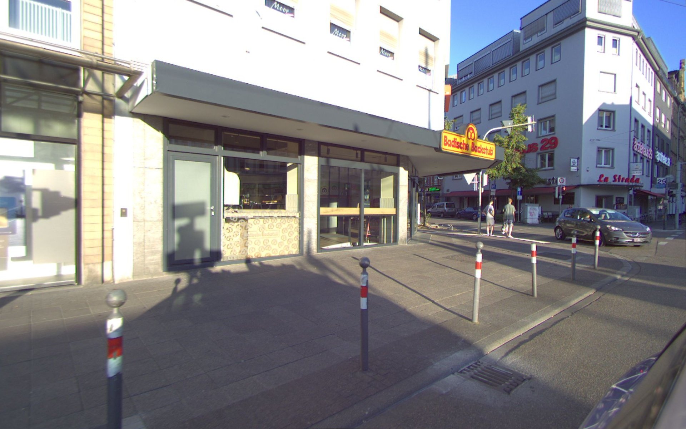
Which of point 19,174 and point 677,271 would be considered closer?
point 19,174

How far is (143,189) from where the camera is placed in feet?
20.3

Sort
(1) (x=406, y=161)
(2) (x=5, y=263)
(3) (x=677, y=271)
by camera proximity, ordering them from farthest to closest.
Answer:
(1) (x=406, y=161)
(3) (x=677, y=271)
(2) (x=5, y=263)

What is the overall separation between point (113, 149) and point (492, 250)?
9806 mm

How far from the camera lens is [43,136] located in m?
5.53

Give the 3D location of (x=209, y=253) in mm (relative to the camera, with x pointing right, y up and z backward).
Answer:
(-2566, -830, -7054)

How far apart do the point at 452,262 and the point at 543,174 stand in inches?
1183

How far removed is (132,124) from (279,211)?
10.9 feet

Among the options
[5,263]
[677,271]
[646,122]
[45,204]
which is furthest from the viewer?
[646,122]

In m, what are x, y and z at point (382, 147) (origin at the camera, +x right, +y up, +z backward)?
(1.21, 1.66, -9.78)

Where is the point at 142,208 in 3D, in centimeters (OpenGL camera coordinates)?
(-341, 3, -619)

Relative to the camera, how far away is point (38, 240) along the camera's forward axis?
561 centimetres

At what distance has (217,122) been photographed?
6.88m

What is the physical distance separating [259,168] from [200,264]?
10.2 meters

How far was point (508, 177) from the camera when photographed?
33155 mm

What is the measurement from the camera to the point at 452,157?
38.0 ft

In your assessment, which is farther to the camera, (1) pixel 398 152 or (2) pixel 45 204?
(1) pixel 398 152

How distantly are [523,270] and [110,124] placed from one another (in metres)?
8.54

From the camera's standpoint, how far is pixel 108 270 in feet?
19.8

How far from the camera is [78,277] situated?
231 inches

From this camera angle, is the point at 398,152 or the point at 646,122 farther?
the point at 646,122

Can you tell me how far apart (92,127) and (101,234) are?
1.68 metres

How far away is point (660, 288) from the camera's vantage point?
6483mm
